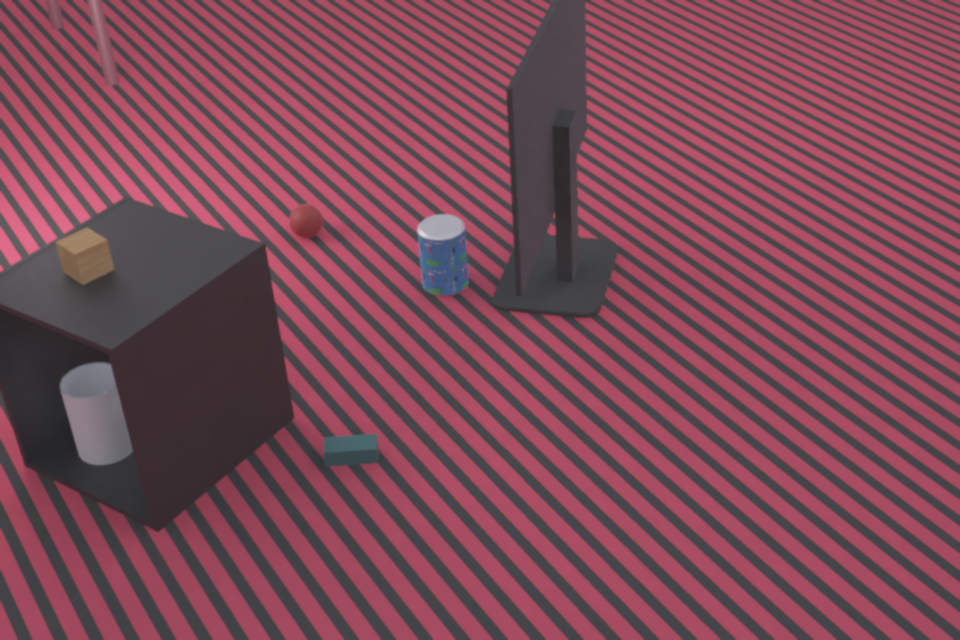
Input: How much distance lies between the point at x=952, y=618 and the ball at x=306, y=221, point to point? Tell me briefly.
Output: Roughly 1.21 m in a straight line.
Input: Quick one: how much further out is the can at x=443, y=255 than the block at x=85, y=256? Tell me briefly.
Output: Approximately 0.42 m.
Input: How far apart, point to point, are the can at x=443, y=255 and the mug at x=96, y=414? Tell me briefly.
Output: About 0.59 m apart.
Input: Which is closer to the camera if you compare the ball at x=306, y=221 and the mug at x=96, y=414? Tell me briefly.
Output: The mug, by the look of it.
Input: Which sits further from the lens, the point at x=563, y=229 or the point at x=18, y=374? Tell me briefly.
Output: The point at x=563, y=229 is further.
Input: Can you tell me which is farther away, the point at x=267, y=322 or the point at x=334, y=186? Tell me briefly.
Output: The point at x=334, y=186 is farther.
Input: please estimate depth for the point at x=601, y=106
Tell me briefly.
Output: It's about 2.70 m away.
